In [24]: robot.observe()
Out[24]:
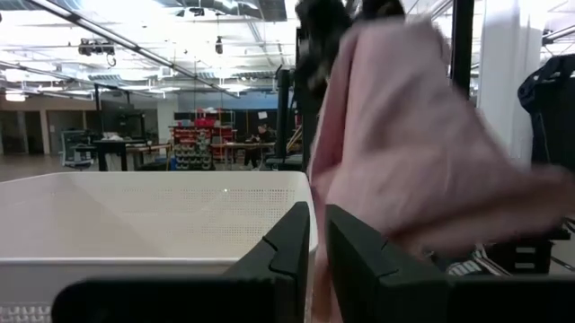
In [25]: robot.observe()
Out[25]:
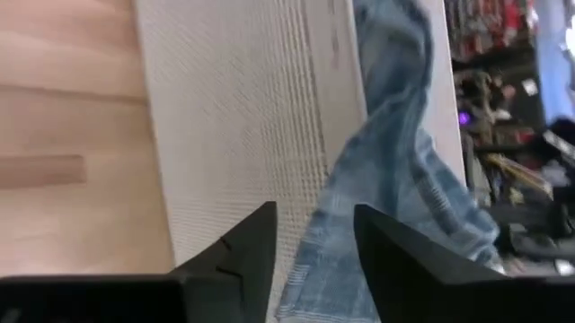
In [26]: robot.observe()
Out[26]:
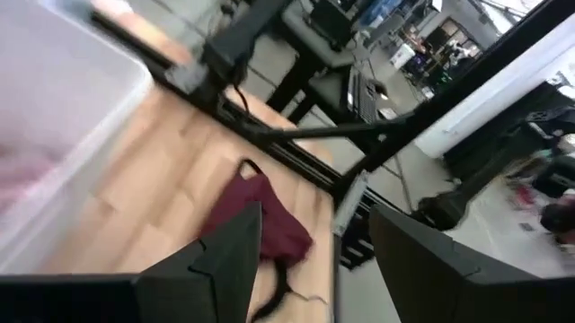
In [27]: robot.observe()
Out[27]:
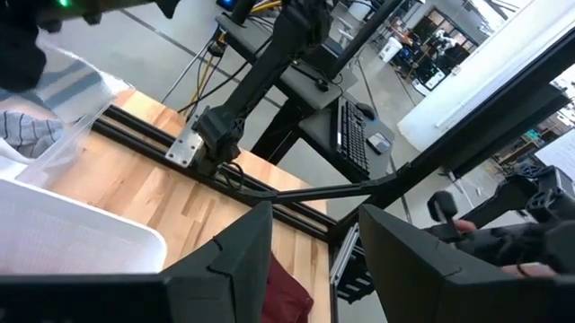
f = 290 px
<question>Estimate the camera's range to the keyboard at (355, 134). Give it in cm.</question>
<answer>103.5</answer>
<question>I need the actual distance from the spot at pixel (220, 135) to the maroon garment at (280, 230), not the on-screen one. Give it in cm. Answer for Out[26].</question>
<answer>22.5</answer>
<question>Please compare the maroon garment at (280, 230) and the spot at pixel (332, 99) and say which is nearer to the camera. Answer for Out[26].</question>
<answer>maroon garment at (280, 230)</answer>
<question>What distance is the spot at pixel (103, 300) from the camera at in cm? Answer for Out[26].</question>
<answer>3.6</answer>
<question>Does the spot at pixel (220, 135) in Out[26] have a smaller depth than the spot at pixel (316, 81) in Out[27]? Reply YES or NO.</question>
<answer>YES</answer>
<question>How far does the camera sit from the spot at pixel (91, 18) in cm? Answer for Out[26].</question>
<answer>55.3</answer>
